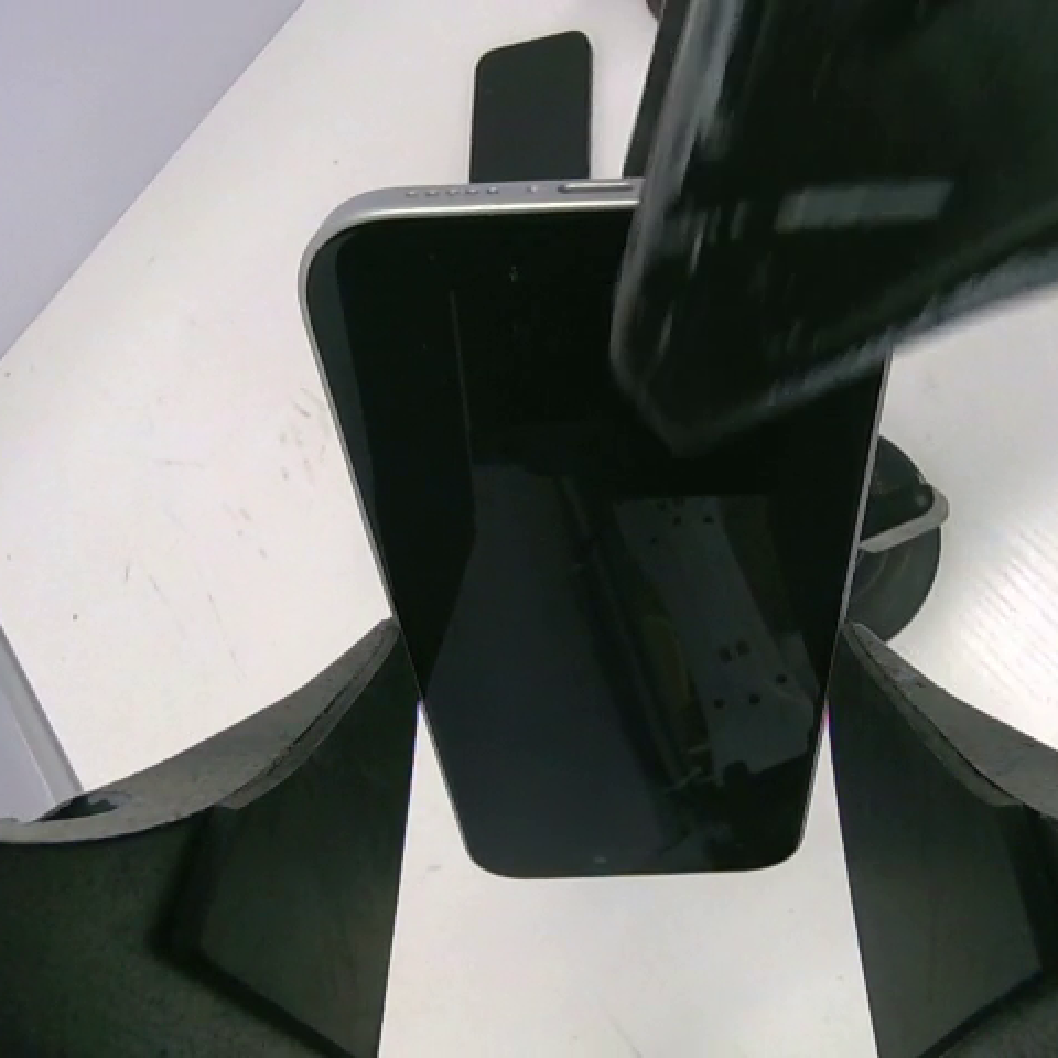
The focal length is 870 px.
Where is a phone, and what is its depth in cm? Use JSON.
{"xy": [620, 607], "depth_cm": 13.2}
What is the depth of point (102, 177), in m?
0.562
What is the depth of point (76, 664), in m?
0.544
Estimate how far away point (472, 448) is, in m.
0.114
